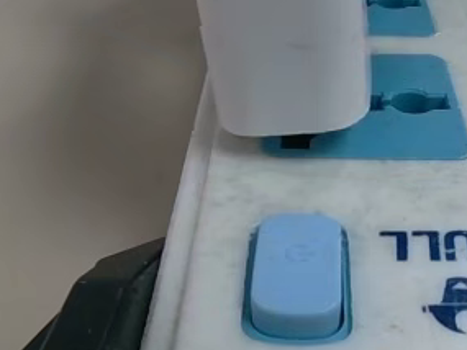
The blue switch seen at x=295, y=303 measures 0.5 inches across.
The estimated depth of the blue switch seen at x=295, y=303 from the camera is 3.0 inches.
